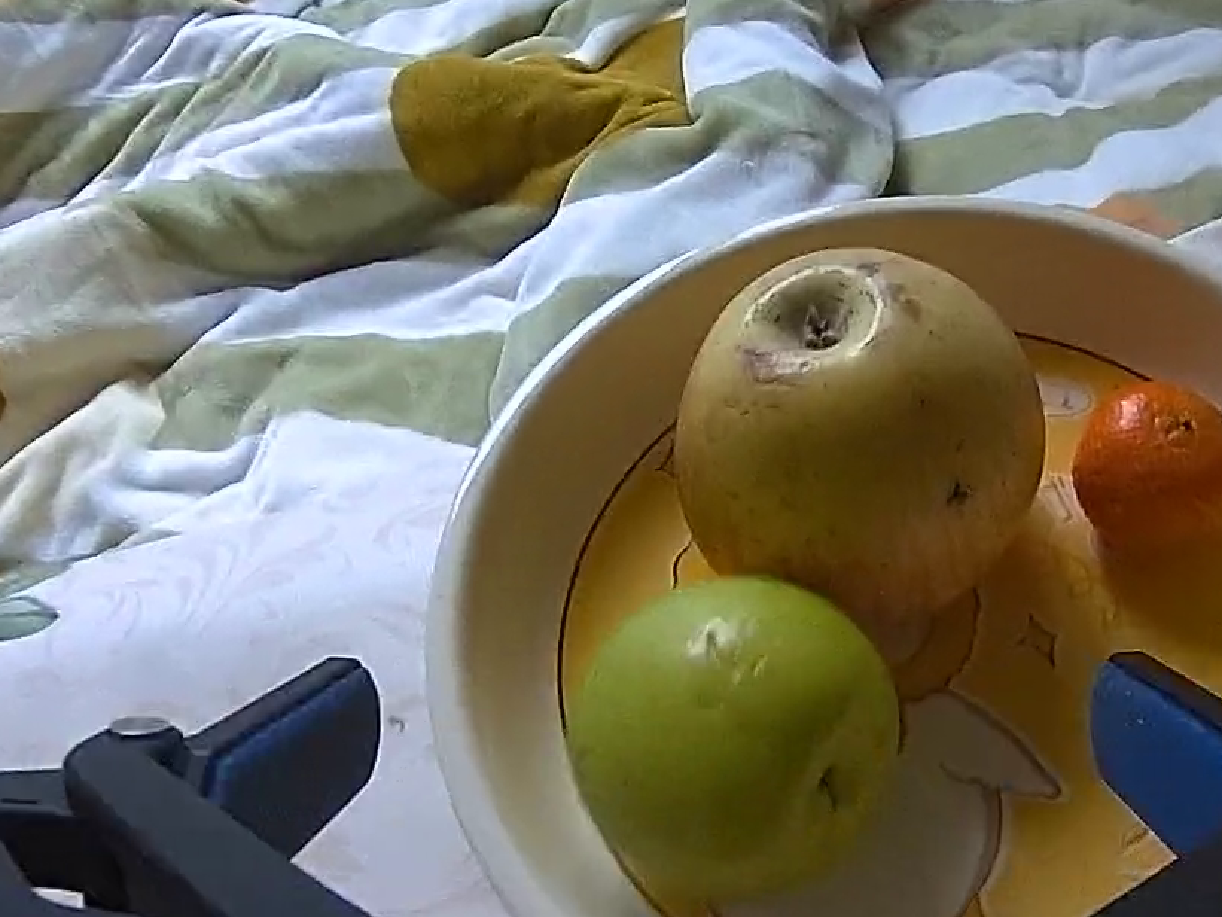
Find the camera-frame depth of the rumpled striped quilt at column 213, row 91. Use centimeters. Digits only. 62.0
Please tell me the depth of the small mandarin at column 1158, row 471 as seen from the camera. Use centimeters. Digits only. 19.9
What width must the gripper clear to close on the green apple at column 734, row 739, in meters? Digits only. 0.052
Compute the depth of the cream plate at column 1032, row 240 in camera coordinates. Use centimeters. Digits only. 24.0
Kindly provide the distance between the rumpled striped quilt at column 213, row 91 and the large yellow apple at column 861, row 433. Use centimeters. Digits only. 60.0
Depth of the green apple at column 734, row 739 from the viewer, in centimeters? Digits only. 15.4
